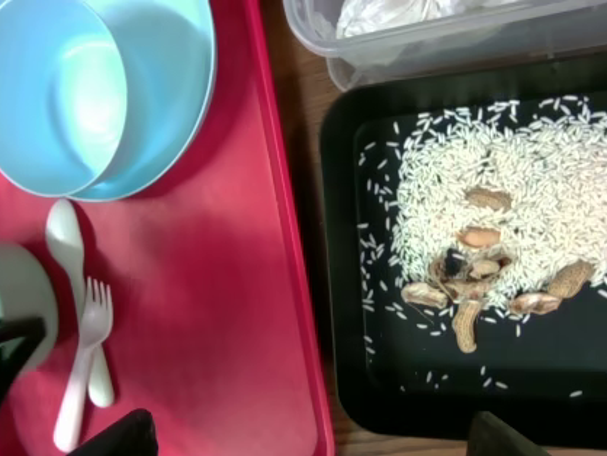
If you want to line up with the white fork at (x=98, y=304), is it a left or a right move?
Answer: left
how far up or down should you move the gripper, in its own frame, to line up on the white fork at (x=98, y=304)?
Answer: 98 mm down
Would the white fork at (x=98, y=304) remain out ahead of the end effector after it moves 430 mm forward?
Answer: no
